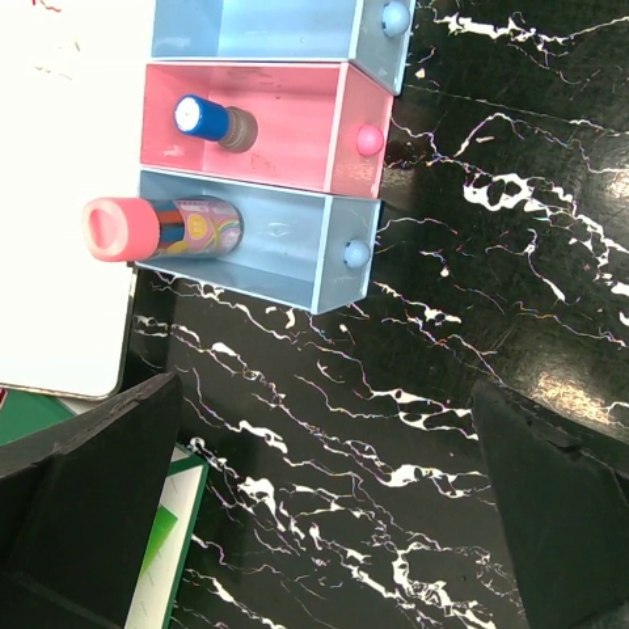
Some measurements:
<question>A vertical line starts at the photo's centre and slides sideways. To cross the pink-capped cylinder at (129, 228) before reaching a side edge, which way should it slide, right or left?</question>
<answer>Left.</answer>
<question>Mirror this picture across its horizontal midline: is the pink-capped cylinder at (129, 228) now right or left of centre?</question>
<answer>Left.</answer>
